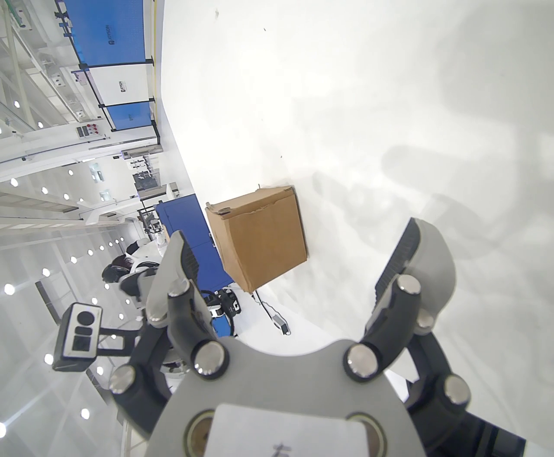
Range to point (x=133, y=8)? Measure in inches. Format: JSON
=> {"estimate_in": 104.7}
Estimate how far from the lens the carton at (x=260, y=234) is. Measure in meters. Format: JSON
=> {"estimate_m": 0.199}
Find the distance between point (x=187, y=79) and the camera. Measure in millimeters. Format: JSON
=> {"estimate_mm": 379}
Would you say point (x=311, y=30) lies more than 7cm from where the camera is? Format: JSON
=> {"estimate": true}
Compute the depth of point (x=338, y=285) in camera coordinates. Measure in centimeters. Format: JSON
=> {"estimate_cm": 21.4}
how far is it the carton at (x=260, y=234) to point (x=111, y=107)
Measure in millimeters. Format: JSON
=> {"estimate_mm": 5587}
